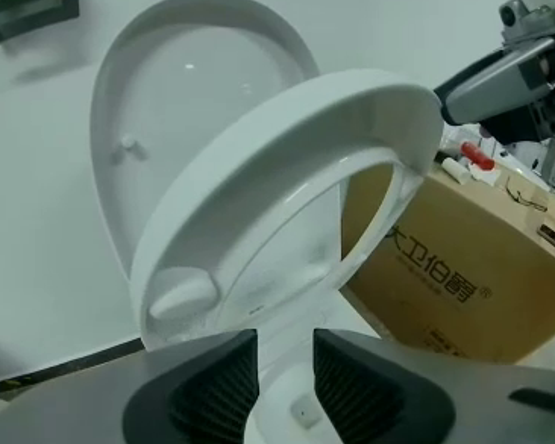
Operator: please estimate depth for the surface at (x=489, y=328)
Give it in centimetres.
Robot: About 48.1 cm.
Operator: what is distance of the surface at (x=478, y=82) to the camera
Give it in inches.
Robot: Depth: 4.2 in.
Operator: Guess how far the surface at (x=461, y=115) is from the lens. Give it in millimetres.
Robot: Roughly 125 mm from the viewpoint.
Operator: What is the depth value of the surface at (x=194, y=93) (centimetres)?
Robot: Its depth is about 27.0 cm.
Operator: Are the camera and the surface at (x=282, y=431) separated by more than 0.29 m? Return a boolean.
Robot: true
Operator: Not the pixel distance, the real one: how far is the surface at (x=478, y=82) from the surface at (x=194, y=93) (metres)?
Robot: Around 0.300 m, point to point.
